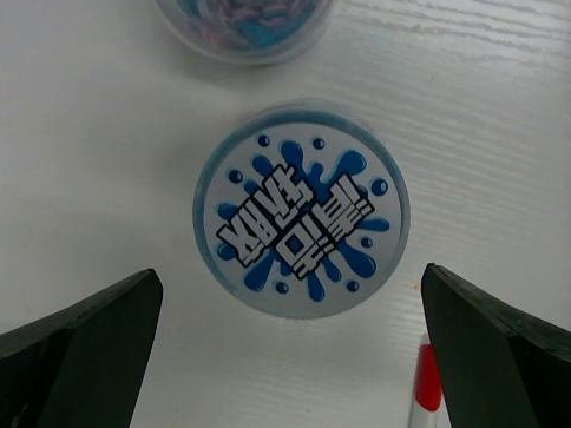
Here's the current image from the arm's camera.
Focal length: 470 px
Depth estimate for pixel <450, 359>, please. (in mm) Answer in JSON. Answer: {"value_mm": 120}
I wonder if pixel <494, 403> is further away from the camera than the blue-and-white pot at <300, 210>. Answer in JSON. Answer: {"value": false}
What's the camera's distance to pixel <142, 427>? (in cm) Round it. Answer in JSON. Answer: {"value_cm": 24}
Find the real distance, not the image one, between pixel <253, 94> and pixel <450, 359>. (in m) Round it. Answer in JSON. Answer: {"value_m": 0.13}
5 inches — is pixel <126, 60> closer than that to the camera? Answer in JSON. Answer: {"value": false}
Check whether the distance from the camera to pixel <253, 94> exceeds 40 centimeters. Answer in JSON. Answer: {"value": false}
